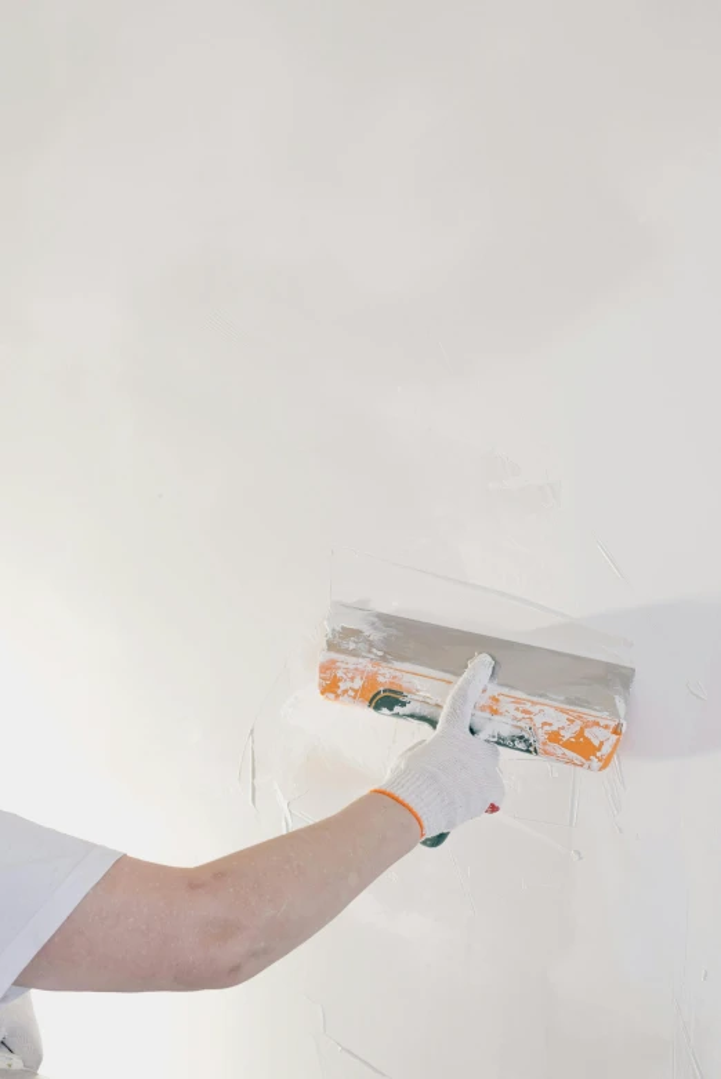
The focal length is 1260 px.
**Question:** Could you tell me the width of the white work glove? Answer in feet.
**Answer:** 0.3

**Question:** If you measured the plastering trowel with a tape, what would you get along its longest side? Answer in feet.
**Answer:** 1.0

